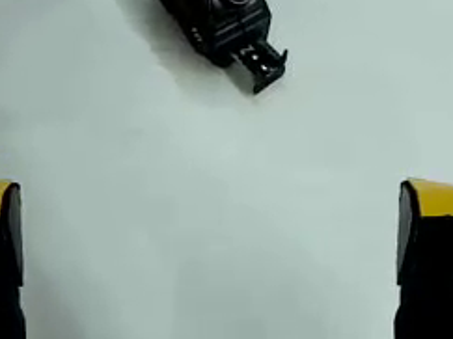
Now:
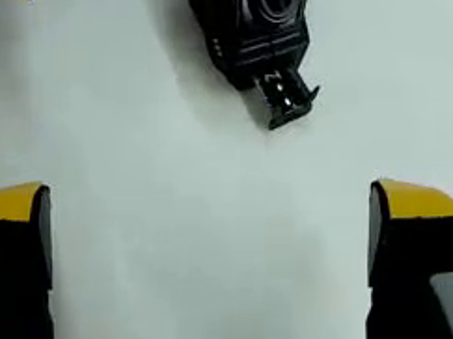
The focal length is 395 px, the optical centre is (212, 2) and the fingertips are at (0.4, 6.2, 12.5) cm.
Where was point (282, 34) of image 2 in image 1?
[248, 13]
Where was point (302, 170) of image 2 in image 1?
[289, 122]
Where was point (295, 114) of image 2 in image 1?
[273, 77]
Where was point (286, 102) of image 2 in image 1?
[263, 68]
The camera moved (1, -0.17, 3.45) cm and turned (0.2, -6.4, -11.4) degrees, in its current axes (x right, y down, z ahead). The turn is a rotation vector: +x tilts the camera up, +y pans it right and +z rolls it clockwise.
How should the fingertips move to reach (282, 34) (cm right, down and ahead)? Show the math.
Match in image 1: (248, 13)
Lens distortion: small
Corrected for the turn = (248, 13) rotated by (-0.2, 6.4, 11.4) degrees = (290, 26)
Disparity in x = 290 - 282 = 8 px, too small to triangulate
Depth ≈ 17.8 cm
Right of the camera = (x - centre x) * depth / focal length = (282 - 212) * 17.8 / 395 = 3.2 cm
Down from the camera = (y - centre y) * depth / focal length = (34 - 2) * 17.8 / 395 = 1.4 cm
Offset = (right, down, depth) - fingertips = (3.2, 1.4, 17.8) - (0.4, 6.2, 12.5) = (2.8, -4.8, 5.3) cm
Between the fingers? no
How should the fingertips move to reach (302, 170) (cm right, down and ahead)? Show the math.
Match in image 1: (289, 122)
Lens distortion: too large to triangulate
Depth ≈ 17.0 cm
Right of the camera ≈ 4.3 cm
Down from the camera ≈ 7.9 cm
Offset = (right, down, depth) - fingertips = (4.3, 7.9, 17.0) - (0.4, 6.2, 12.5) = (3.9, 1.7, 4.5) cm
Between the fingers? no
